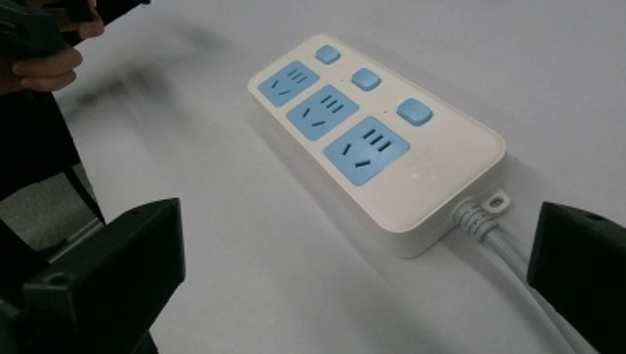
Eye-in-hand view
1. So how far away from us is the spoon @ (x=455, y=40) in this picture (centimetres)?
spoon not visible
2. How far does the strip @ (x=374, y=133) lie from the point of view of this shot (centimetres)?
18.7 cm
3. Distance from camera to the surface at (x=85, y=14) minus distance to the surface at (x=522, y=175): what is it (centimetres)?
14.0 cm
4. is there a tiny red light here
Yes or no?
no
